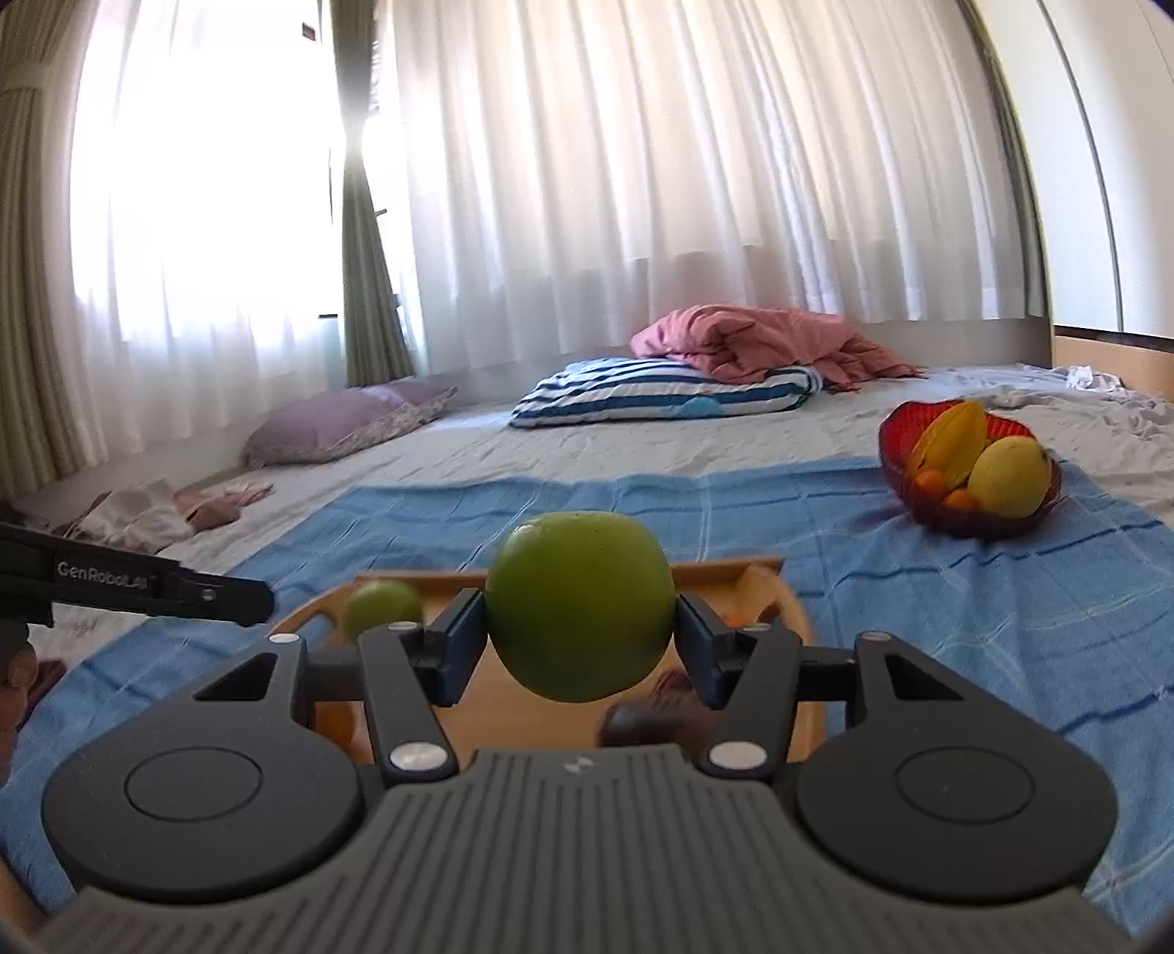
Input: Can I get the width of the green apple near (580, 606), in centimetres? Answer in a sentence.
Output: The span of the green apple near (580, 606) from edge to edge is 4.5 centimetres.
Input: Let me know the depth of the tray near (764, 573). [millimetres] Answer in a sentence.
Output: The tray near (764, 573) has a depth from the camera of 372 millimetres.
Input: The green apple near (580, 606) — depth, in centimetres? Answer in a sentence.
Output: Looking through the camera, the green apple near (580, 606) is about 12.2 centimetres away.
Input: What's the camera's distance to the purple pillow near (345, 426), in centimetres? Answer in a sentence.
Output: The purple pillow near (345, 426) appears at a camera distance of 136.1 centimetres.
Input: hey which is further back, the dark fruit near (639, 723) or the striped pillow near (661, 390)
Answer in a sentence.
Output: In terms of distance to the camera, between the dark fruit near (639, 723) and the striped pillow near (661, 390) the larger belongs to the striped pillow.
